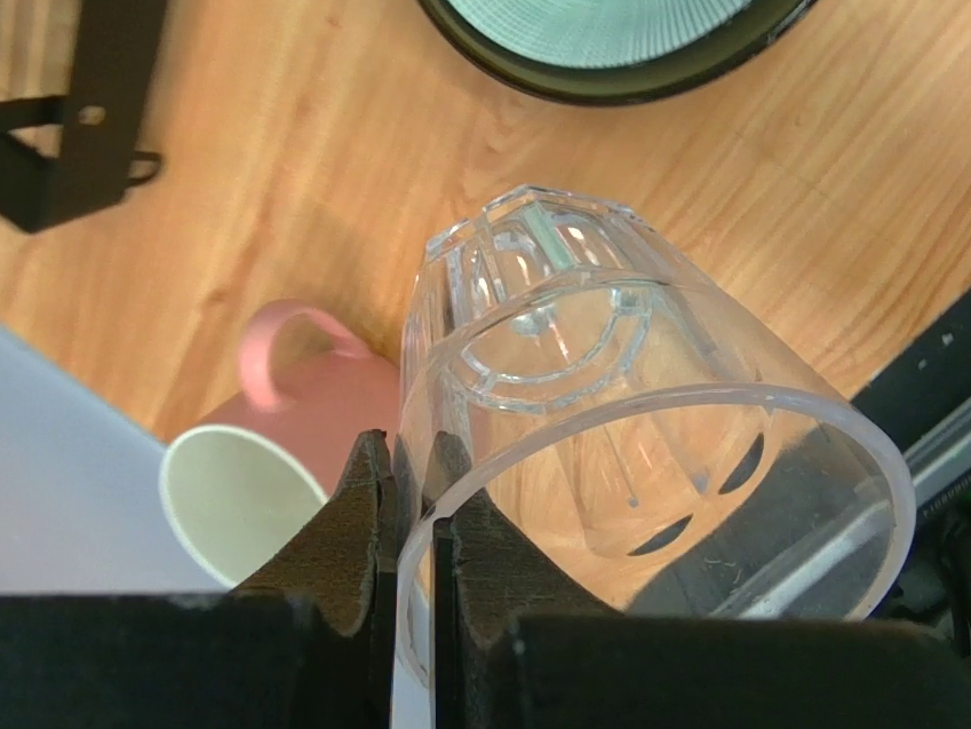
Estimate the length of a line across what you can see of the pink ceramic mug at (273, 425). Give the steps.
Physical size ≈ 11.1 cm
Edge pixels: (174, 529), (357, 339)
Apparent size = sqrt((357 - 174)^2 + (529 - 339)^2) = 264 px
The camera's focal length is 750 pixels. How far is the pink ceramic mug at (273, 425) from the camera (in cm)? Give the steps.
Depth = focal length * physical size / apparent size = 750 * 11.1 / 264 = 31.5 cm
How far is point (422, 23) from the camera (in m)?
0.28
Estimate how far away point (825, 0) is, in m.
0.23
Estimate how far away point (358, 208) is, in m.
0.33
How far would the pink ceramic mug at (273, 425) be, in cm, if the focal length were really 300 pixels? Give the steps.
Depth = focal length * physical size / apparent size = 300 * 11.1 / 264 = 12.6 cm
